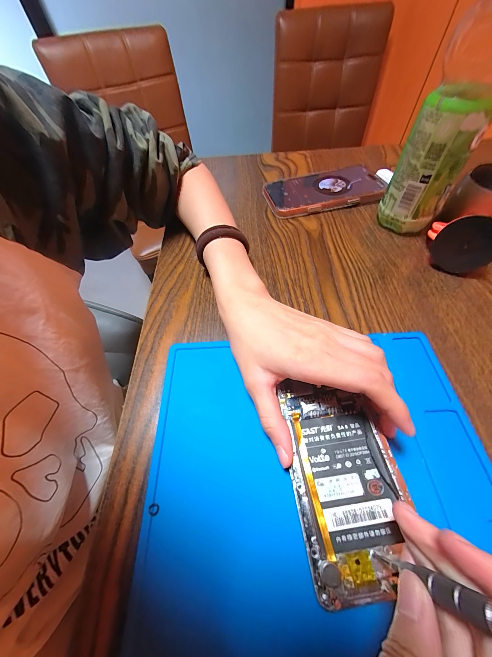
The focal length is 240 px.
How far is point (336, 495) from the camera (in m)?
0.158
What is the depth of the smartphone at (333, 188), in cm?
35.0
